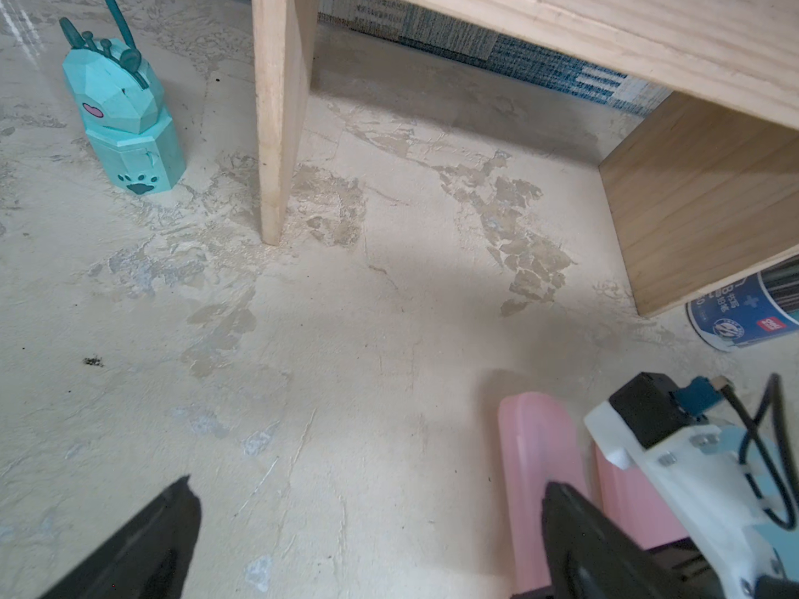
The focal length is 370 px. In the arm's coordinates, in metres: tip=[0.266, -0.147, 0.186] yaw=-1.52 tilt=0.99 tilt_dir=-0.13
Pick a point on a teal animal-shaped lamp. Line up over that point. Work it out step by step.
Teal animal-shaped lamp: at (114, 85)
Spot straight below the gripper: (306, 502)
Gap right in the picture ≈ -0.149 m
Gap up in the picture ≈ 0.222 m
Picture right, in the arm's axes = (cos(yaw), sin(yaw)) = (cos(-1.52), sin(-1.52)) = (0.051, -0.999)
Picture up, in the arm's axes = (-sin(yaw), cos(yaw)) = (0.999, 0.051)
Move = gap right * picture right + gap up * picture up = -0.149 * (0.051, -0.999) + 0.222 * (0.999, 0.051) = (0.214, 0.160) m
New position = tip + move = (0.266, -0.147) + (0.214, 0.160) = (0.480, 0.013) m
Distance to move = sqrt(0.214^2 + 0.160^2) = 0.267 m
Already lined up (within 0.02 m)? 0.267 >= 0.02, so no
